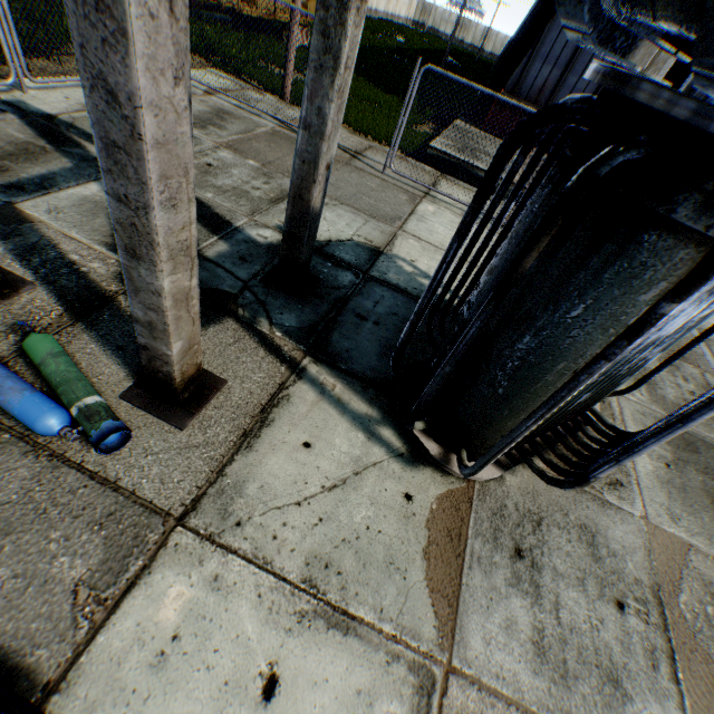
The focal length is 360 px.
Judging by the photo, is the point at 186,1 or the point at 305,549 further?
the point at 305,549

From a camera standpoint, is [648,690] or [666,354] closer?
[648,690]

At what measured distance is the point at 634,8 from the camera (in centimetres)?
128

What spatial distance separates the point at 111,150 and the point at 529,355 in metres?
2.66

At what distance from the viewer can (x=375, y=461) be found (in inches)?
130

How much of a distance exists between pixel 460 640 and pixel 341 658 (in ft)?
2.85

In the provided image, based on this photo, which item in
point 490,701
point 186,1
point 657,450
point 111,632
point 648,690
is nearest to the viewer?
point 186,1

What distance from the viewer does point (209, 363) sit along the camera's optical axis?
3508 millimetres

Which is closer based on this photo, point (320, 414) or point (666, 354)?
point (320, 414)

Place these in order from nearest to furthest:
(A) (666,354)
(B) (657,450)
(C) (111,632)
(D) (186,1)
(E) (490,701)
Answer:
1. (D) (186,1)
2. (C) (111,632)
3. (E) (490,701)
4. (B) (657,450)
5. (A) (666,354)

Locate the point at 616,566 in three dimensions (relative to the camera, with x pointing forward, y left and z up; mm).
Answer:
(3277, -2381, -1920)

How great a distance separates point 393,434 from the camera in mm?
3559

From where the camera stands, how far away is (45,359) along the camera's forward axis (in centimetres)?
283

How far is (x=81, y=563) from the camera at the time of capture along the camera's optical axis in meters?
2.24

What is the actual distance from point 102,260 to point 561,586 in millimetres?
5597

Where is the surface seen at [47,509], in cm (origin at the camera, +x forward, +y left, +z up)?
(237, 206, -101)

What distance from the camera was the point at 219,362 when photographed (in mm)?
3551

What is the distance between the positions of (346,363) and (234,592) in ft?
7.69

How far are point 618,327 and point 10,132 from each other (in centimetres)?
797

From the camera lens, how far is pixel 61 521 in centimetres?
235

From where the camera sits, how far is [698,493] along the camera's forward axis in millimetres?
4227

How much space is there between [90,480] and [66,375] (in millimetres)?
849

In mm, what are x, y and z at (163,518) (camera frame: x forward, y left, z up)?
(2523, 1368, -1139)
